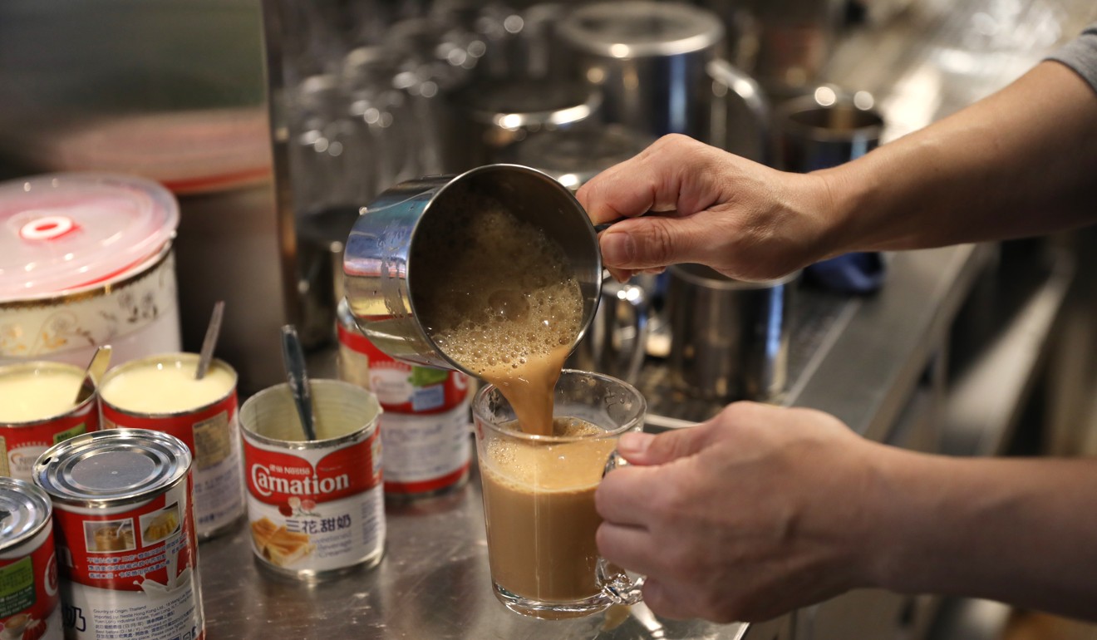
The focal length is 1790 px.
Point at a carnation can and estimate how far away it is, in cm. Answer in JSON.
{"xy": [315, 481], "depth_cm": 89.2}
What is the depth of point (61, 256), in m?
0.95
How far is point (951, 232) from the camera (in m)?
1.00
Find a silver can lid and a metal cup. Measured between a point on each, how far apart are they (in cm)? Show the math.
Silver can lid: pixel (112, 466), depth ≈ 82.4 cm
Metal cup: pixel (429, 204), depth ≈ 80.7 cm
Gap across the image ≈ 19.0 cm
Depth gap = 82.4 - 80.7 = 1.7 cm
Total distance = sqrt(gap across the image^2 + depth gap^2) = sqrt(19.0^2 + 1.7^2) = 19.1 cm
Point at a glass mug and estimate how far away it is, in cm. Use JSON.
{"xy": [554, 496], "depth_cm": 84.6}
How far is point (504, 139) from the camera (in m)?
1.21
